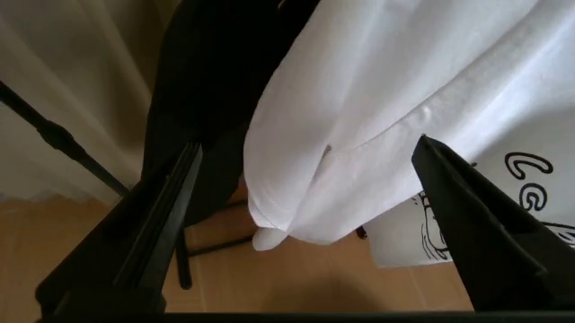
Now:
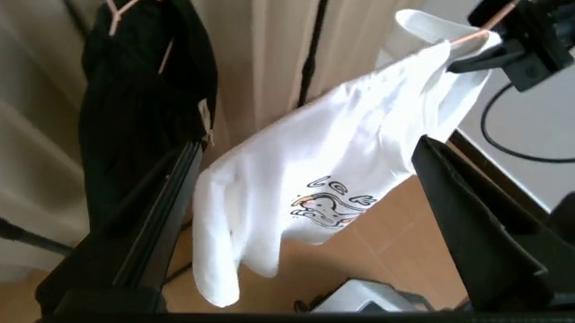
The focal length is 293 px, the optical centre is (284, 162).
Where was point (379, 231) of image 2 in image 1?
[442, 284]
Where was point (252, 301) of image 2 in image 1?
[277, 306]
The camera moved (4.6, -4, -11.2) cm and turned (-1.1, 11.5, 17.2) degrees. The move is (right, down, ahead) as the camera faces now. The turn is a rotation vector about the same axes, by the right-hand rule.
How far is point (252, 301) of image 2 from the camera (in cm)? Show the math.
In image 1: (277, 306)
Lens distortion: small
With the camera's turn undone = (277, 306) rotated by (1.1, -11.5, -17.2) degrees = (261, 305)
Disparity in x = 261 - 252 = 9 px, too small to triangulate
Depth by eye ≈ 120.1 cm
